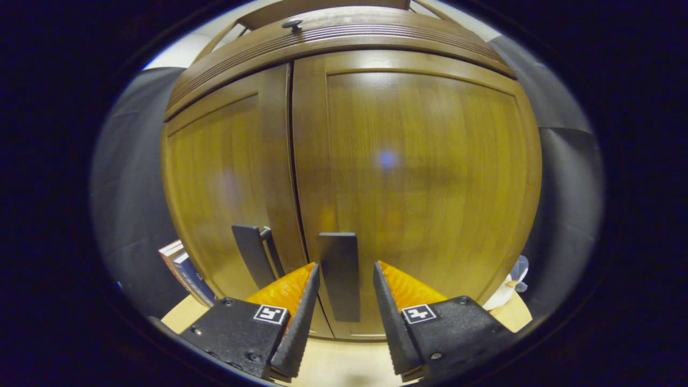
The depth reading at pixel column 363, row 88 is 11.5 cm.
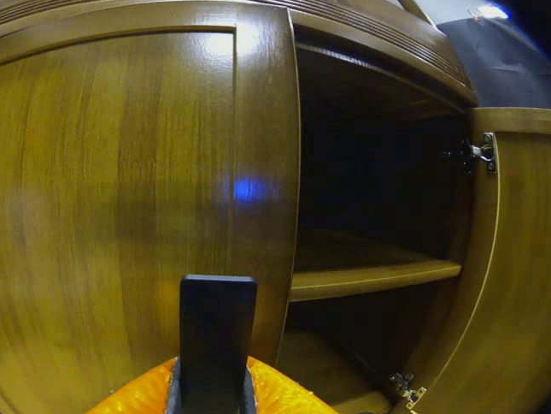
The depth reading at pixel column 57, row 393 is 12.4 cm.
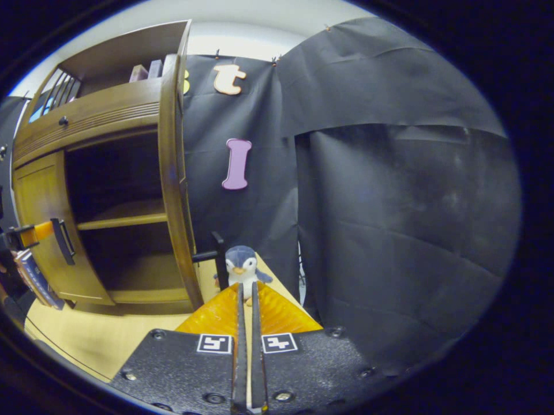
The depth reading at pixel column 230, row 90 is 85.7 cm.
